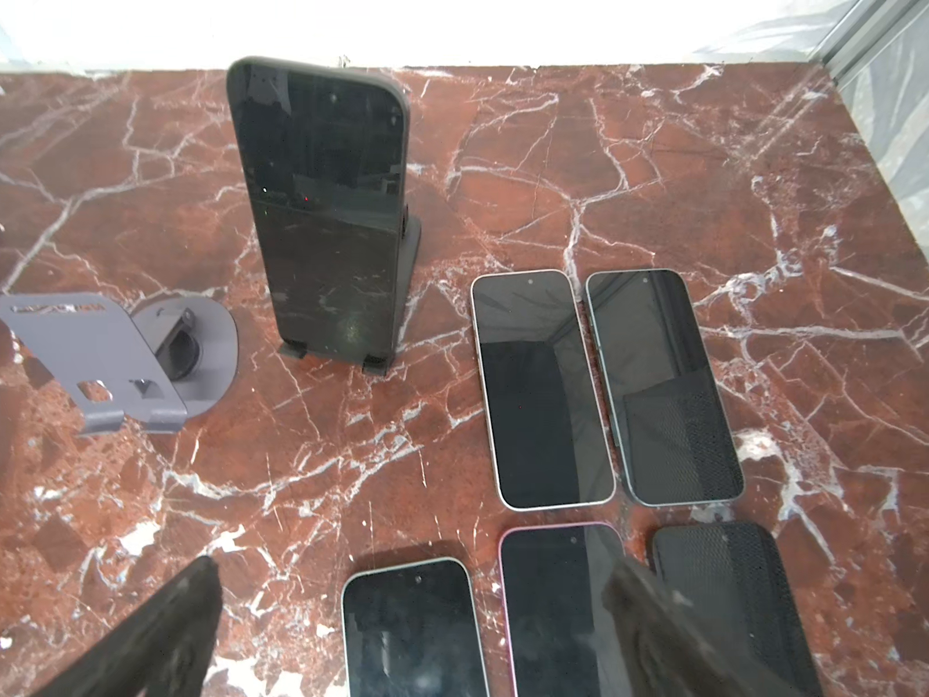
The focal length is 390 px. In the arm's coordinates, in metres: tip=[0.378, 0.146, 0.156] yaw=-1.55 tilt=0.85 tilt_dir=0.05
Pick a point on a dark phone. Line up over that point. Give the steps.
Dark phone: pixel (410, 625)
Where the gripper would land: (413, 544)
Error right in the picture ≈ -0.002 m
Error up in the picture ≈ -0.037 m
Picture right, in the arm's axes = (cos(yaw), sin(yaw)) = (cos(-1.55), sin(-1.55)) = (0.021, -1.000)
Picture up, in the arm's axes = (-sin(yaw), cos(yaw)) = (1.000, 0.021)
Move = error right × picture right + error up × picture up = -0.002 × (0.021, -1.000) + (-0.037) × (1.000, 0.021) = (-0.037, 0.001) m
Target = tip + move = (0.378, 0.146) + (-0.037, 0.001) = (0.341, 0.147) m
Length of the move = √((-0.037)² + 0.001²) = 0.037 m
Lined up before the move (within 0.02 m)? 0.037 ≥ 0.02, so no
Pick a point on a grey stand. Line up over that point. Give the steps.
Grey stand: pixel (73, 335)
Where the gripper would land: (413, 544)
Error right in the picture ≈ -0.163 m
Error up in the picture ≈ 0.091 m
Picture right, in the arm's axes = (cos(yaw), sin(yaw)) = (cos(-1.55), sin(-1.55)) = (0.021, -1.000)
Picture up, in the arm's axes = (-sin(yaw), cos(yaw)) = (1.000, 0.021)
Move = error right × picture right + error up × picture up = -0.163 × (0.021, -1.000) + 0.091 × (1.000, 0.021) = (0.088, 0.165) m
Target = tip + move = (0.378, 0.146) + (0.088, 0.165) = (0.466, 0.311) m
Length of the move = √(0.088² + 0.165²) = 0.187 m
Lined up before the move (within 0.02 m)? 0.187 ≥ 0.02, so no
